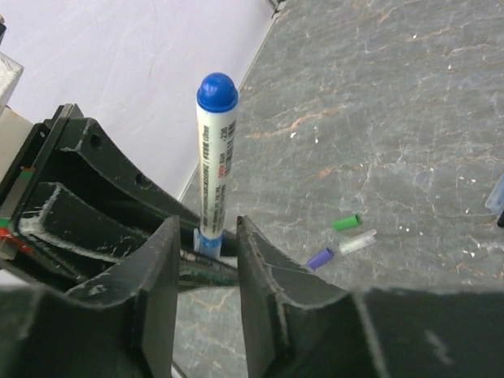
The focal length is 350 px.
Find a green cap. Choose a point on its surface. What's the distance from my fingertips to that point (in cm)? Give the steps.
Where the fingertips would meet: pixel (208, 223), depth ≈ 15.0 cm
Green cap: pixel (347, 222), depth ≈ 41.0 cm
Forward = object depth − fingertip depth = 41.0 − 15.0 = 26.0 cm
Right of the fingertips ≈ 15.9 cm
Down from the fingertips ≈ 2.9 cm
Total distance = √(forward² + right² + down²) = √(26.0² + 15.9² + 2.9²) = 30.6 cm
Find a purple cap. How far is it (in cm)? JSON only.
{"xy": [322, 256], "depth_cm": 41.3}
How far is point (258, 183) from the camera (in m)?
0.549
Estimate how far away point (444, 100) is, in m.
0.402
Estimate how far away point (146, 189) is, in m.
0.180
